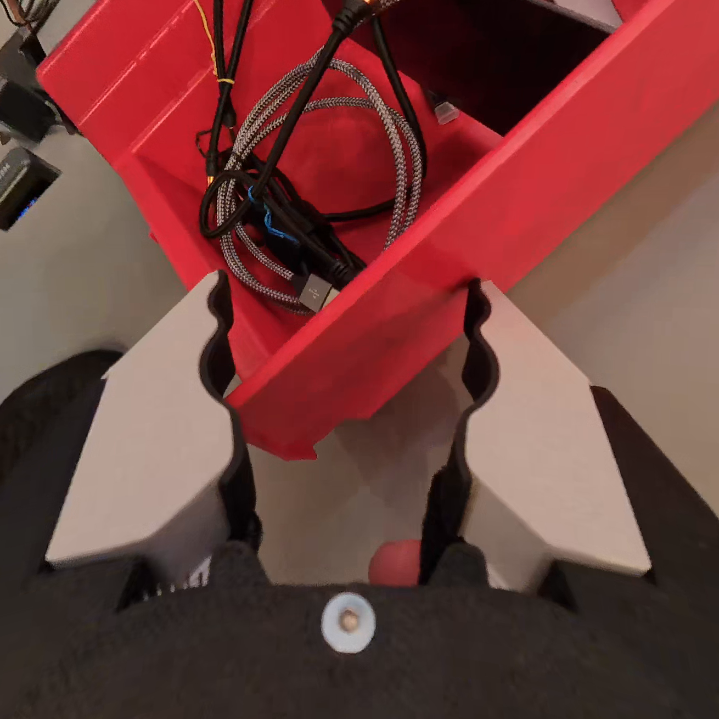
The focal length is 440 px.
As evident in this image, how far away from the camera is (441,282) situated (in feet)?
0.415

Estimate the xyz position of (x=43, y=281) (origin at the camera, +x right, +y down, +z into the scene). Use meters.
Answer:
(-0.242, -0.061, 0.326)

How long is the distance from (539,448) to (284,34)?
247 millimetres

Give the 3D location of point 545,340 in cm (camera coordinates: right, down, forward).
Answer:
(4.2, -0.5, 10.3)

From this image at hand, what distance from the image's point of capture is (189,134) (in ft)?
0.756

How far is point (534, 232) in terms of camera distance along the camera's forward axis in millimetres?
140

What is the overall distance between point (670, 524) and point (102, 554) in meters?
0.080

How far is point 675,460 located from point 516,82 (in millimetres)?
139

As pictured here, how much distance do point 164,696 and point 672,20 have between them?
0.499 feet

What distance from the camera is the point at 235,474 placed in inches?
2.85

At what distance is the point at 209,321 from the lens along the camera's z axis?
0.104 metres

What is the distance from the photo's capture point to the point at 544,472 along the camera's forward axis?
0.074 metres

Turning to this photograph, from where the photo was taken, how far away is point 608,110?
0.109m

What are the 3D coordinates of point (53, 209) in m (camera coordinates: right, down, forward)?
(-0.253, -0.126, 0.346)

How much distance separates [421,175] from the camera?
17.3 centimetres

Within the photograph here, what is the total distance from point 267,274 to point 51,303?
0.212 m

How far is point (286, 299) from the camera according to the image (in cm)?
19.0
